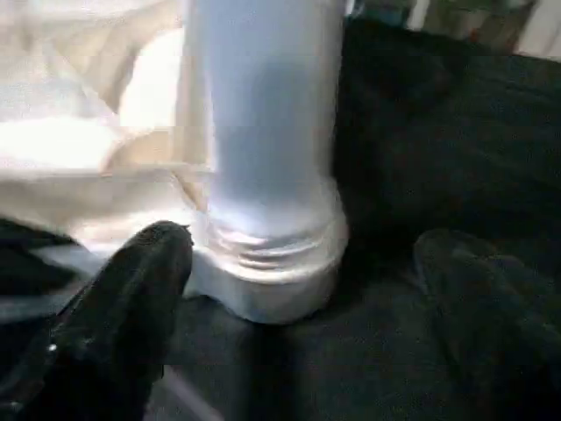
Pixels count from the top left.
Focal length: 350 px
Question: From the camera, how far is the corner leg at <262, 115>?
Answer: 4.4 inches.

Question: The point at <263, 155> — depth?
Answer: 4.6 inches.

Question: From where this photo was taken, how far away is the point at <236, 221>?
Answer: 4.9 inches.

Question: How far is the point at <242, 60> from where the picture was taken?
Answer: 4.2 inches.

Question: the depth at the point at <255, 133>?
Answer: 4.5 inches.

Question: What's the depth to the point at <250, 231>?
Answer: 4.9 inches.

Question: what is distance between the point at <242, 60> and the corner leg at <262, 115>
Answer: 0.7 inches.

